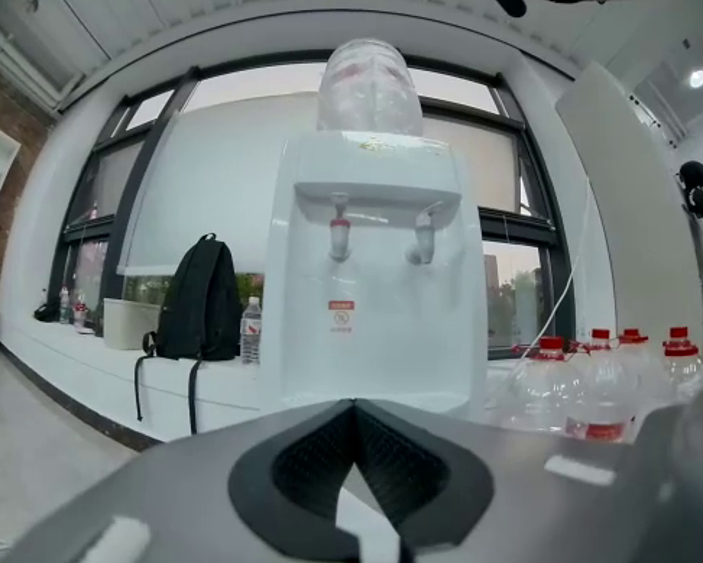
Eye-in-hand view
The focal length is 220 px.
- Say whether the dispenser located at (373, 288) is located less than 0.2m from the camera that shot this.
(A) No (B) Yes
- A
- Going by depth from the camera, is pixel (185, 155) the nearer one relative to the black backpack located at (197, 297)?
(A) Yes (B) No
- B
- Is pixel (222, 188) or pixel (467, 384) the nearer one?
(A) pixel (467, 384) (B) pixel (222, 188)
- A
- Is it the case that pixel (323, 181) lies farther from the camera than pixel (551, 358)?
(A) Yes (B) No
- B
- Which sits in front relative to the camera, pixel (502, 335) or pixel (469, 324)?
(A) pixel (469, 324) (B) pixel (502, 335)
- A
